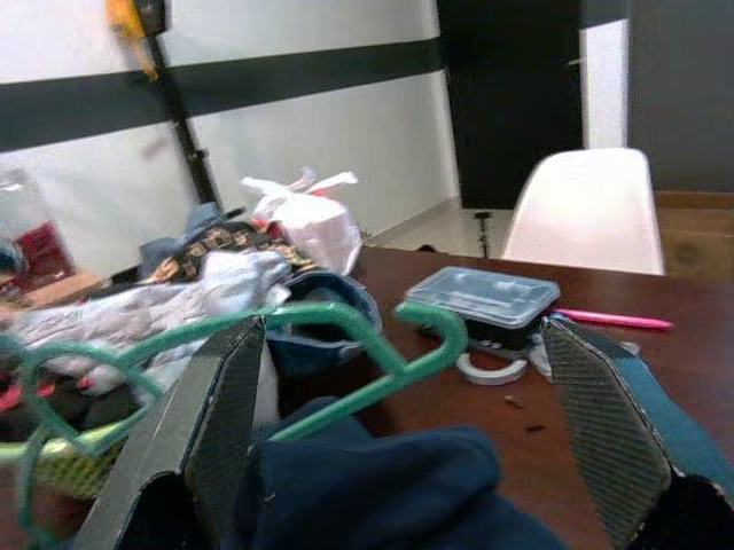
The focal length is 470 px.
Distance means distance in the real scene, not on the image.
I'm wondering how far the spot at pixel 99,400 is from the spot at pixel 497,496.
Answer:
11.1 inches
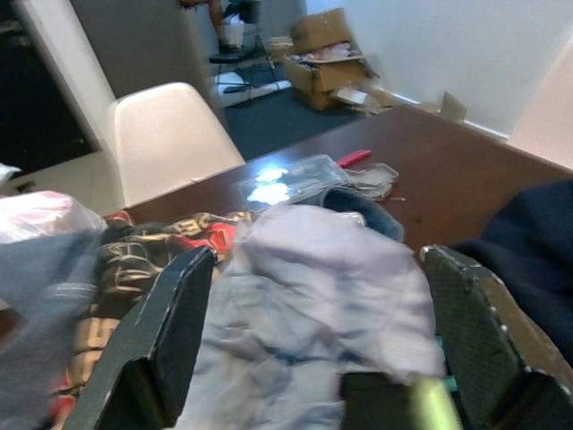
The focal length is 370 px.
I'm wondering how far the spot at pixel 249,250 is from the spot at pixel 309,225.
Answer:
1.9 inches
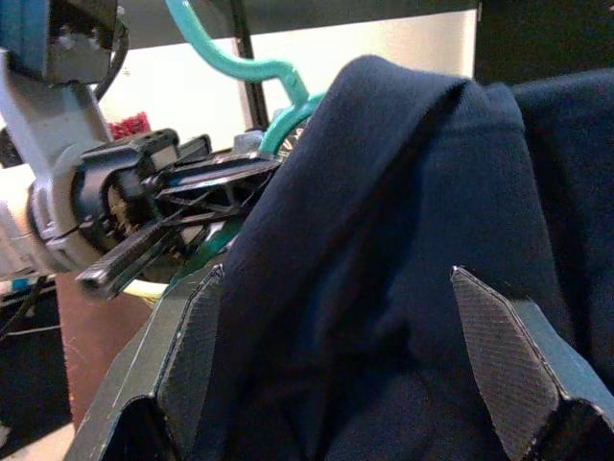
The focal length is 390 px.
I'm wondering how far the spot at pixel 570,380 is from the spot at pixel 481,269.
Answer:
2.0 inches
